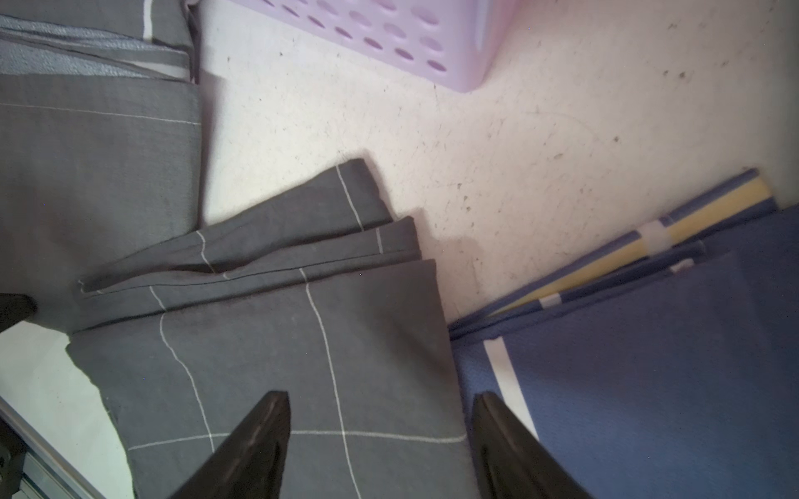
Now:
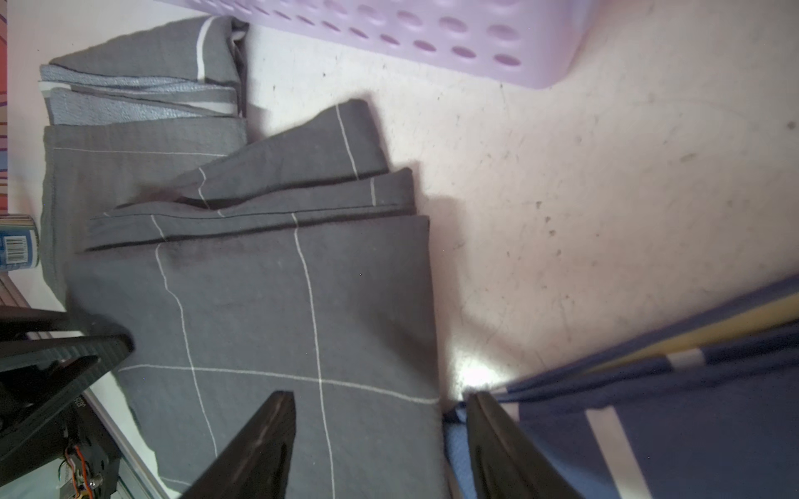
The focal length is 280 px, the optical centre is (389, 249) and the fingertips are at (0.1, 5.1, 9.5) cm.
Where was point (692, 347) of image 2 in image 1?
[554, 293]
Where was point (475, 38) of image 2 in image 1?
[412, 45]
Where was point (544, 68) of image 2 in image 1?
[464, 77]
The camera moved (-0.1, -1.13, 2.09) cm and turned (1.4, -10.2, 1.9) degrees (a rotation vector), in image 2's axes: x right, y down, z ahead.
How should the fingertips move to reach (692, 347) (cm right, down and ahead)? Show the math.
Match in image 1: (554, 293)
Lens distortion: small
Corrected for the turn = (554, 293) rotated by (-1.4, 10.2, -1.9) degrees = (633, 299)
Parallax in x = 633 - 692 = -59 px
Pixels from centre = 633 - 389 = 244 px
Depth = (focal length × move right - pixels from centre × move ahead) / parallax = (280 × (-0.1) - 244 × 2.09) / (-59) = (-28 - 509.96) / (-59) = -537.96 / (-59) = 9.1 cm
Right of the camera ≈ 9.9 cm
Down from the camera ≈ 3.0 cm
From the fingertips = (right, down, depth) - fingertips = (9.9, 3.0, 9.1) - (0.1, 5.1, 9.5) = (9.8, -2.1, -0.4) cm
If I closed now, would that point be between the fingertips? no
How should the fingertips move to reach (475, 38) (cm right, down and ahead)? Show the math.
Match in image 1: (412, 45)
Lens distortion: small
Corrected for the turn = (412, 45) rotated by (-1.4, 10.2, -1.9) degrees = (456, 48)
Parallax in x = 456 - 475 = -19 px
Pixels from centre = 456 - 389 = 67 px
Depth = (focal length × move right - pixels from centre × move ahead) / parallax = (280 × (-0.1) - 67 × 2.09) / (-19) = (-28 - 140.03) / (-19) = -168.03 / (-19) = 8.8 cm
Right of the camera ≈ 2.8 cm
Down from the camera ≈ -6.2 cm
From the fingertips = (right, down, depth) - fingertips = (2.8, -6.2, 8.8) - (0.1, 5.1, 9.5) = (2.7, -11.3, -0.7) cm
If I closed now, would that point be between the fingertips? no
